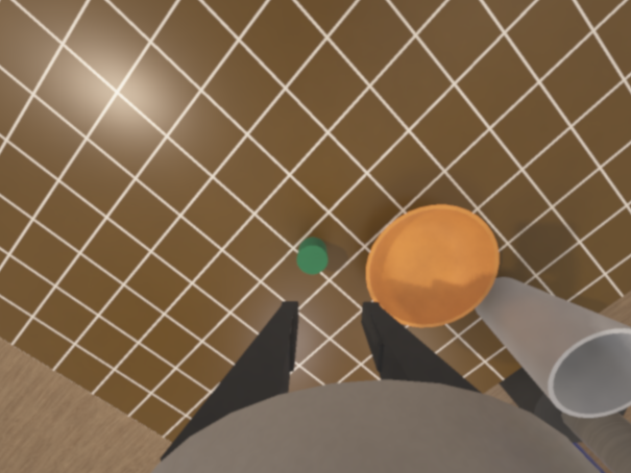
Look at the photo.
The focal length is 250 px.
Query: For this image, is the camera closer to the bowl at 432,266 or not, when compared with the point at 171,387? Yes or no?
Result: yes
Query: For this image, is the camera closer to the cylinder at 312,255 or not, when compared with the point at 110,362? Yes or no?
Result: yes
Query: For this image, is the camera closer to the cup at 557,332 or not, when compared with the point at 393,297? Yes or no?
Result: yes
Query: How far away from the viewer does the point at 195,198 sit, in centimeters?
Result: 20.6 cm
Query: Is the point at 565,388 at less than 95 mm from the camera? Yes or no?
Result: no
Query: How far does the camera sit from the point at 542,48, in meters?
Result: 0.178 m
